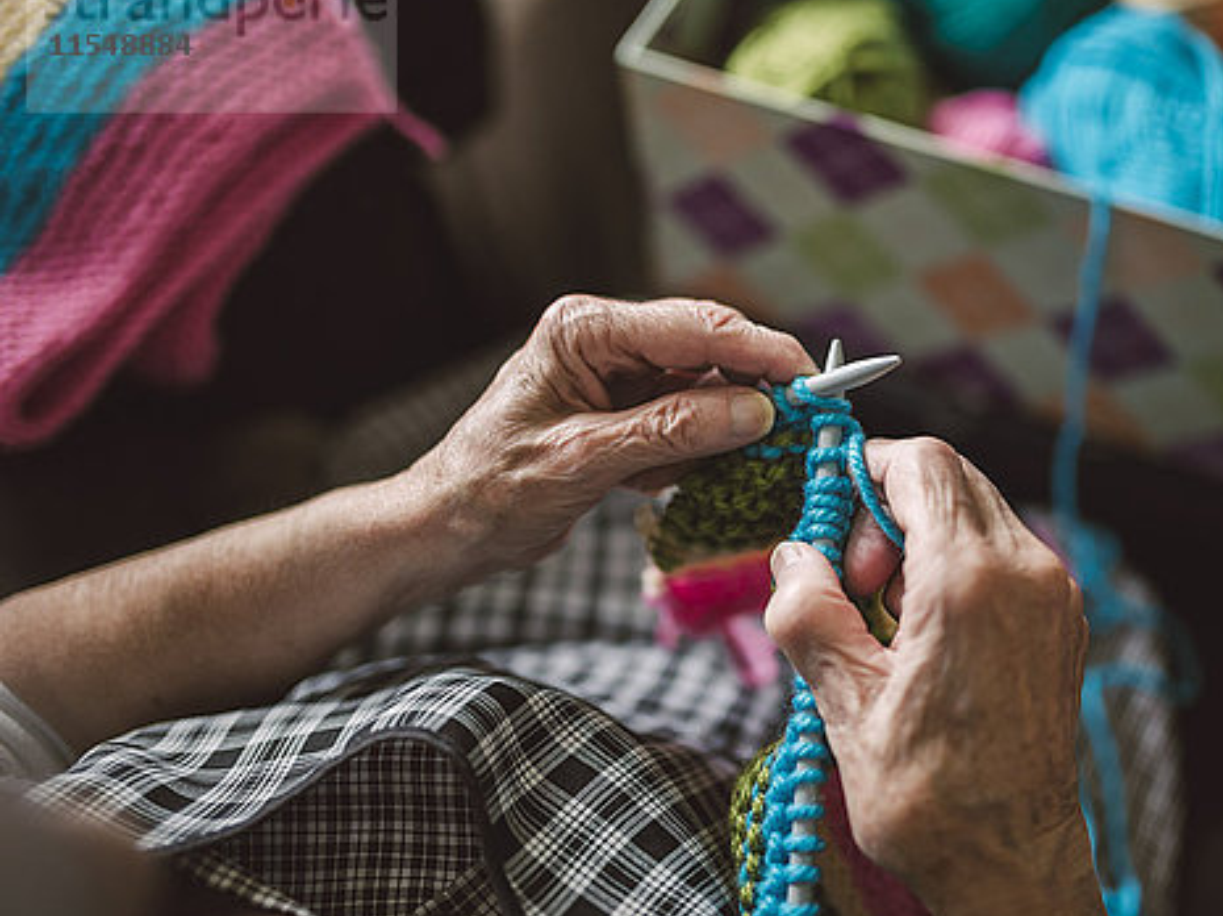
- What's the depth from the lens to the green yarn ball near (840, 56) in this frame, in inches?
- 26.4in
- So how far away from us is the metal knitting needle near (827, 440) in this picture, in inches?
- 18.7in
